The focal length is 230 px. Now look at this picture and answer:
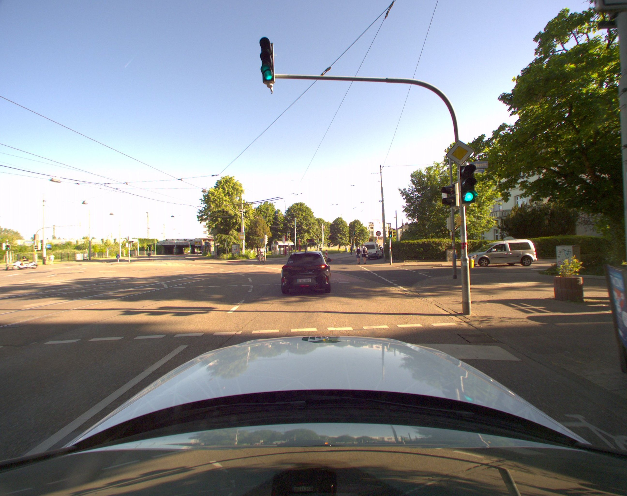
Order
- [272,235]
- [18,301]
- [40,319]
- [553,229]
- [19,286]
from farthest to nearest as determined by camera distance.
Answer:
[272,235]
[553,229]
[19,286]
[18,301]
[40,319]

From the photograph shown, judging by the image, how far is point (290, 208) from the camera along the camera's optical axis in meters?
59.4

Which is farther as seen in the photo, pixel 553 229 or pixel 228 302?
pixel 553 229

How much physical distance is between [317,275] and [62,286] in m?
12.6

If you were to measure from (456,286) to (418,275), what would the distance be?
3.91 metres

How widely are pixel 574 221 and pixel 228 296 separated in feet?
117

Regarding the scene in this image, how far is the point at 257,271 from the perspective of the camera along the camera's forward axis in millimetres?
15822

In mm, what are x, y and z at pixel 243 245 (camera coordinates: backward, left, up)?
(-40000, 12710, 242)

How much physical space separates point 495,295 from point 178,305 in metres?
8.99

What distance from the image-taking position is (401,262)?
69.6ft

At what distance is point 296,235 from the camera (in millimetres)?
60773

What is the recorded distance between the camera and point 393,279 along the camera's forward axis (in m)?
10.9

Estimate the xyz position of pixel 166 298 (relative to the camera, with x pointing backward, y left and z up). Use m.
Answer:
(-7.44, 4.80, -1.62)

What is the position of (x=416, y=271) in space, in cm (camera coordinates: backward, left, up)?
(-1418, -599, -147)

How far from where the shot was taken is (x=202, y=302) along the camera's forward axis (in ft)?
22.4

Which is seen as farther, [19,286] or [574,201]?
[19,286]

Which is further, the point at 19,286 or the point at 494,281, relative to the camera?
the point at 19,286

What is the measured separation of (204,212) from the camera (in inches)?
1647

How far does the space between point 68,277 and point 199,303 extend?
16.2m

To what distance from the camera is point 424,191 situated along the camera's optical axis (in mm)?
26231

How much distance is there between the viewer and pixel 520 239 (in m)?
16.5

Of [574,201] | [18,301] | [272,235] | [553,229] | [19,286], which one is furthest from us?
[272,235]

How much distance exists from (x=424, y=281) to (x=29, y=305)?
13.5m
